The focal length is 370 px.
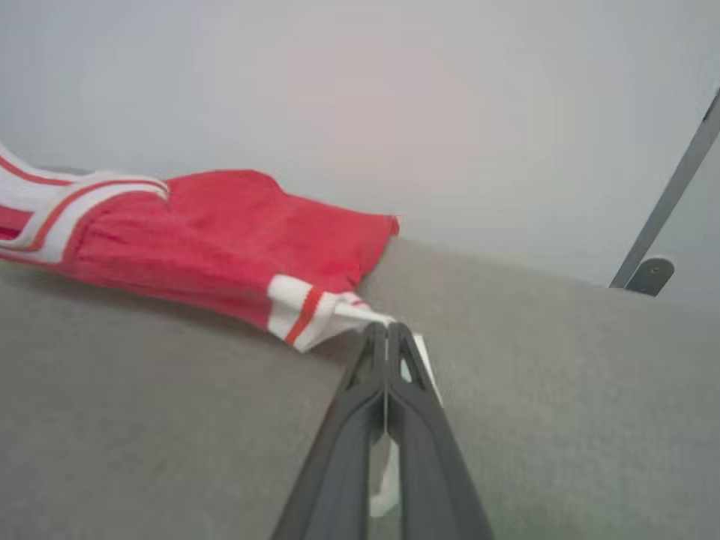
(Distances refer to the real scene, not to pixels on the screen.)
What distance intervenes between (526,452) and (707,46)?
0.365 metres

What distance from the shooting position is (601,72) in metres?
0.329

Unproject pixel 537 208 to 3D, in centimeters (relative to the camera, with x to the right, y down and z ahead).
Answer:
(21.7, -7.6, 44.3)

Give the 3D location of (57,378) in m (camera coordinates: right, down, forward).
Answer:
(-0.195, 0.070, 0.244)

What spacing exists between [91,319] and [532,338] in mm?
336

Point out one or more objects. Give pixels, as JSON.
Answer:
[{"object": "garment", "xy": [217, 232]}]

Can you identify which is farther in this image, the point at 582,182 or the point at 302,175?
the point at 302,175

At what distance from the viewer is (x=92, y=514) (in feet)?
0.611

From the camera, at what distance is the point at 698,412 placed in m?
0.238

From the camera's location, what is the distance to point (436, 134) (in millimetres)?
429

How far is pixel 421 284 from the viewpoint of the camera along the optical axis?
315mm

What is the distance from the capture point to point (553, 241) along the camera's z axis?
464 mm

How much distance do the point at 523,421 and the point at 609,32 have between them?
336 millimetres

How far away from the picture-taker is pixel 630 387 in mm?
252

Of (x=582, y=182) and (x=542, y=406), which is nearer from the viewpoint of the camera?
(x=542, y=406)

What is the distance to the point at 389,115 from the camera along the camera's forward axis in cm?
43.6

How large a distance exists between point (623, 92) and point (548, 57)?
0.079 meters

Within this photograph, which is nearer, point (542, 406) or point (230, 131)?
point (542, 406)
